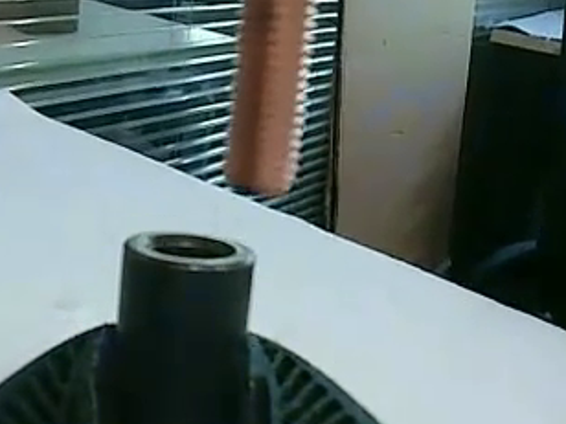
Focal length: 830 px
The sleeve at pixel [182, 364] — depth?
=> The depth is 12.1 cm.
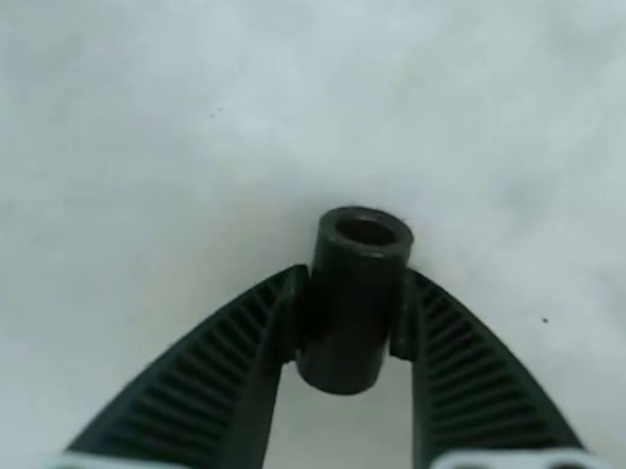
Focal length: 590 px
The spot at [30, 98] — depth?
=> The depth is 14.3 cm.
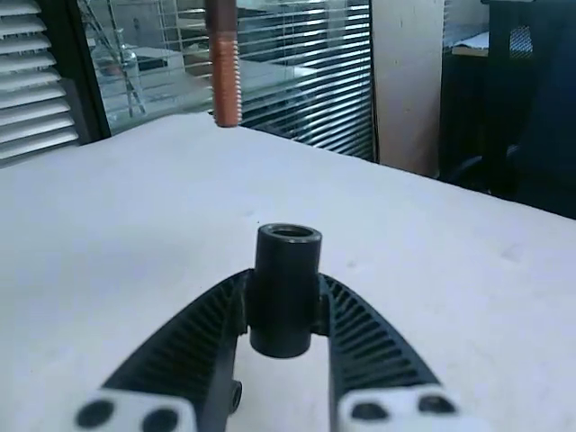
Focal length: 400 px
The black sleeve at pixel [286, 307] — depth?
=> The depth is 12.4 cm.
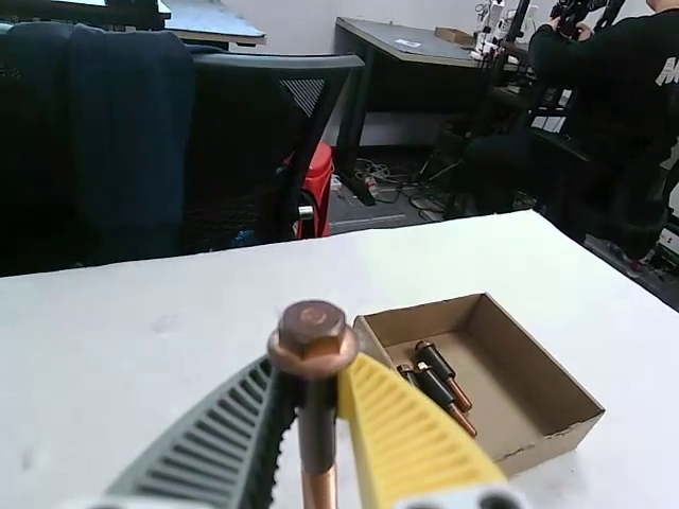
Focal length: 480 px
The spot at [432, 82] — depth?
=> The depth is 249.8 cm.
